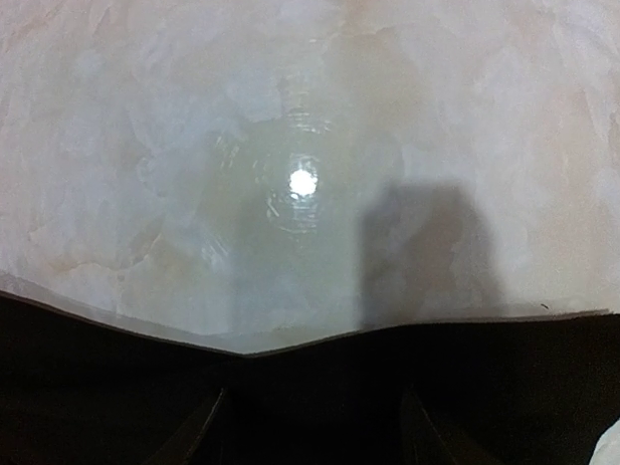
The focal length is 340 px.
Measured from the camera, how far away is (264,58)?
0.326ft

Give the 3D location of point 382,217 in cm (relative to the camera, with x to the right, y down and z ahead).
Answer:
(2.1, -0.4, 9.6)

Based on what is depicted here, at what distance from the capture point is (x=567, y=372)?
3.18 inches

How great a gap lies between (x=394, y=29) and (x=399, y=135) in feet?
0.118

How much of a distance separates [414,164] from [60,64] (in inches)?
6.04

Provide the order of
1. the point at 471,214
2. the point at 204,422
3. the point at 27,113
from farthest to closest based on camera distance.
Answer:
the point at 27,113 > the point at 471,214 > the point at 204,422

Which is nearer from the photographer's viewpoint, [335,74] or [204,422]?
[204,422]

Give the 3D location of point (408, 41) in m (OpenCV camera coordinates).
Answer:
(0.031, -0.060, 0.093)

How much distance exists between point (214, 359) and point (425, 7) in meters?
0.131

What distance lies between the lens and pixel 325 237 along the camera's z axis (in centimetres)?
9.8

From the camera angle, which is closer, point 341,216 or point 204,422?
point 204,422

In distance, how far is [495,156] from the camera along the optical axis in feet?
0.297

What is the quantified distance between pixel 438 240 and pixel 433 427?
51 mm

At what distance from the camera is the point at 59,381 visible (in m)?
0.105

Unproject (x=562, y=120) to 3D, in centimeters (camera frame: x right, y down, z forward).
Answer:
(8.2, -3.6, 8.6)

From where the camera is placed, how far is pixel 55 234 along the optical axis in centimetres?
11.4

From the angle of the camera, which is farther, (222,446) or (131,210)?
(131,210)

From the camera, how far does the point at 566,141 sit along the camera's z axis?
8.6 cm

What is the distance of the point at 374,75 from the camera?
9.5 centimetres

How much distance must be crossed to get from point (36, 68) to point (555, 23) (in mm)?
222

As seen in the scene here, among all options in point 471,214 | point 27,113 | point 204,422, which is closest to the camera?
point 204,422

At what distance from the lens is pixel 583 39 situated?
0.271 feet

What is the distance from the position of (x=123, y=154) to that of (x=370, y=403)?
11.6cm
